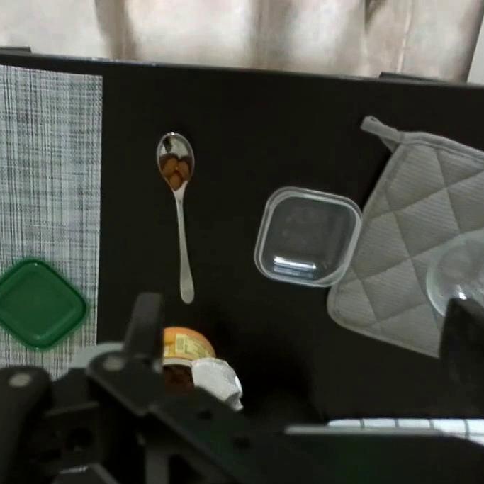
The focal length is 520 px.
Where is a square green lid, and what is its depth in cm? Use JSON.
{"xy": [33, 302], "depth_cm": 53.0}
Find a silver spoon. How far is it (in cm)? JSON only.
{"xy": [175, 158], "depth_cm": 47.5}
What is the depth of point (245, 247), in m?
0.513
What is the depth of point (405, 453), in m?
0.091
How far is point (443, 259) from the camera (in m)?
0.507
